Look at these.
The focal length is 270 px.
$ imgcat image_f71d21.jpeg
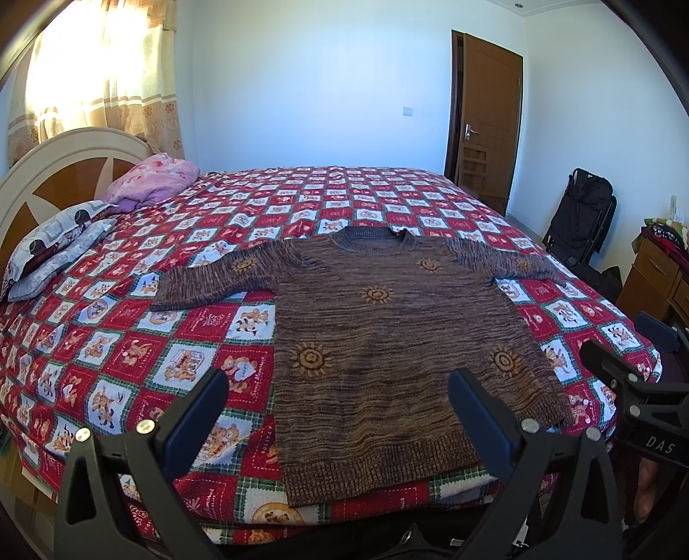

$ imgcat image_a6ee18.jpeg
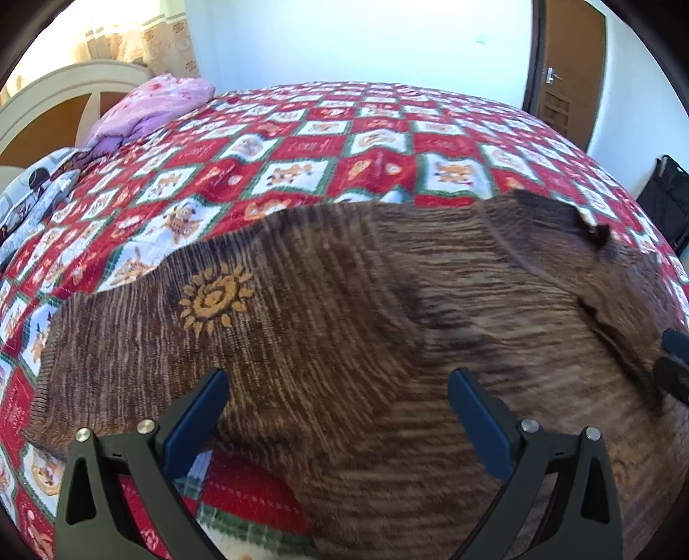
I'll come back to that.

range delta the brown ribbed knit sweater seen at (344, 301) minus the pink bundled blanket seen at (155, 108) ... -47.3 cm
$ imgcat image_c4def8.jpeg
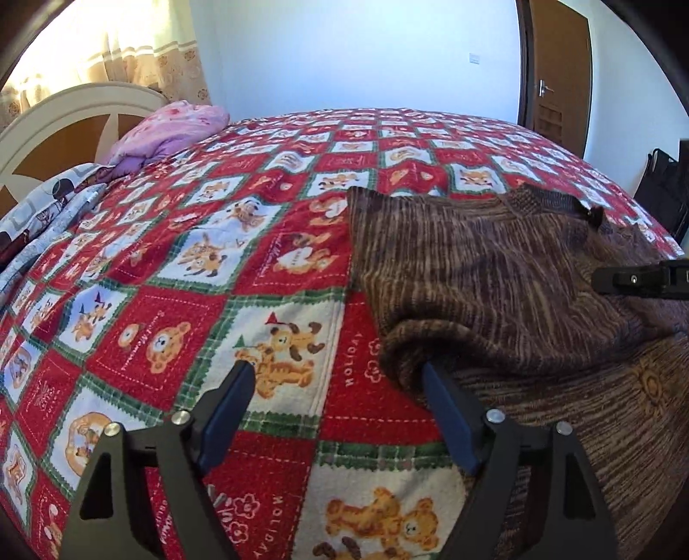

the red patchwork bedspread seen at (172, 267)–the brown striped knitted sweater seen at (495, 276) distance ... 24.4 cm
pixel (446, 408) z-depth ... 7.9 cm
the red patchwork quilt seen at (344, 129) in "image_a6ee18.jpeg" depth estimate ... 35.7 cm
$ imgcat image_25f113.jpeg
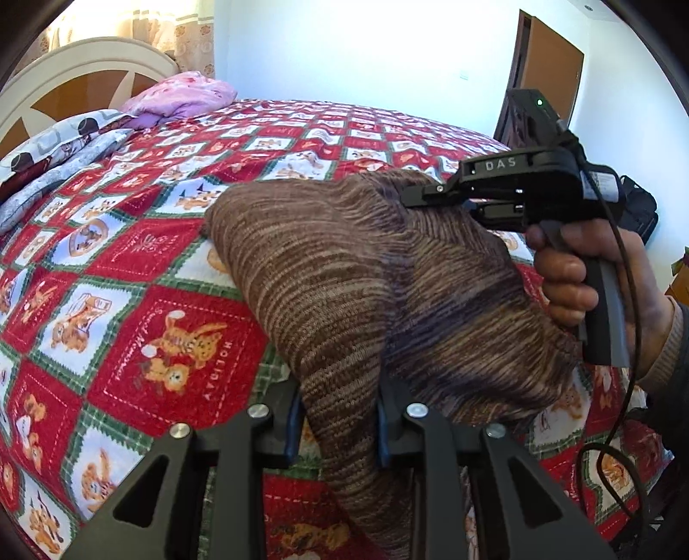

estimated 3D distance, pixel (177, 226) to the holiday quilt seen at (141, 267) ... 5.8 cm
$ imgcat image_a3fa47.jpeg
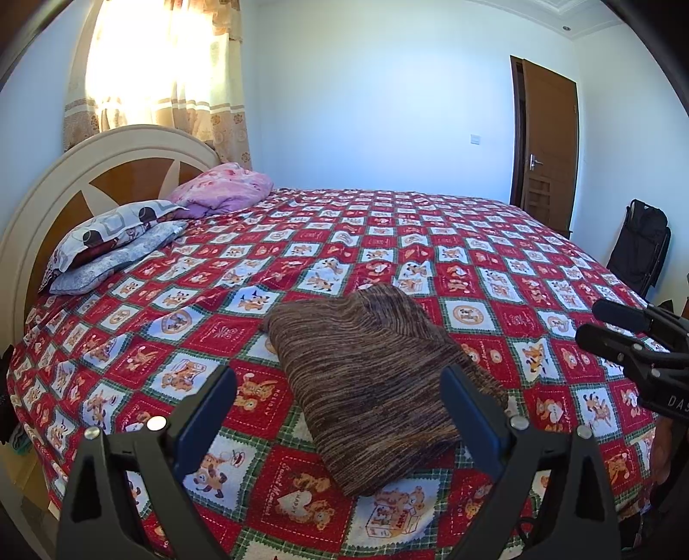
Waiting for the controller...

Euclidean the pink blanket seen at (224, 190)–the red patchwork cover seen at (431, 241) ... 98.4 cm
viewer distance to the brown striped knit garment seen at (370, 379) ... 23.8 cm
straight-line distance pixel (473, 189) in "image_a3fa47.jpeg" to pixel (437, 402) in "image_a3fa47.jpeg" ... 248.6 cm
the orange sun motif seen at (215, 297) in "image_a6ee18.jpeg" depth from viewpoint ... 14.8 cm
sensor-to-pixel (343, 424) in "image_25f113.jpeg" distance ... 8.2 cm
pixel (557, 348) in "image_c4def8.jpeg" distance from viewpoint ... 9.9 cm
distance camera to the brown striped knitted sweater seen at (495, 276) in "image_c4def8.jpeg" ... 13.6 cm
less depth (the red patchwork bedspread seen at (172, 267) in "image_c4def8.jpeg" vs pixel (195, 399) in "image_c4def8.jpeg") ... Pixel (195, 399) in "image_c4def8.jpeg"
